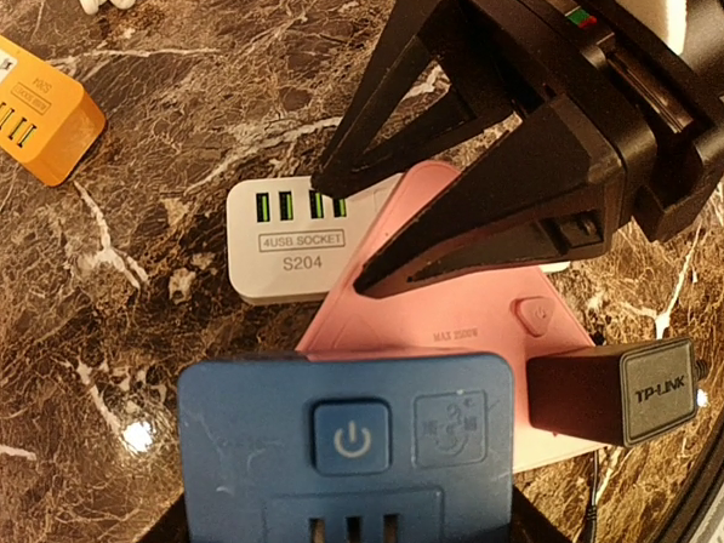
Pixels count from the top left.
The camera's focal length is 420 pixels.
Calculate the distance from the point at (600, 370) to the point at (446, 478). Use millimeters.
59
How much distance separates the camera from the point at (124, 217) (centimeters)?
17.9
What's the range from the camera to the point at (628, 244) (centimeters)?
23.2
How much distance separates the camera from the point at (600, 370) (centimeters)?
9.4
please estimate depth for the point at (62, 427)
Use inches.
6.2
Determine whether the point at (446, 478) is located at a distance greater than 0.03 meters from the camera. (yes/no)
yes
